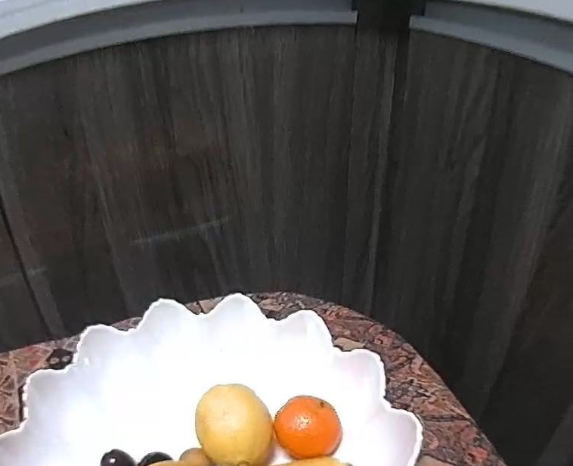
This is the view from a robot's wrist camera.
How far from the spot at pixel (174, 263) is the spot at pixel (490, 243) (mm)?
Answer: 353mm
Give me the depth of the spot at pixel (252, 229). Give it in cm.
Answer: 56.2cm
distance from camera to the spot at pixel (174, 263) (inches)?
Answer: 21.6in
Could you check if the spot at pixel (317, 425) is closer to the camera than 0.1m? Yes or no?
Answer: No
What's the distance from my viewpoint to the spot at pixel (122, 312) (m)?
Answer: 0.551m
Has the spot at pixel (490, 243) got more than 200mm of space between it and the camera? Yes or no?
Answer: Yes
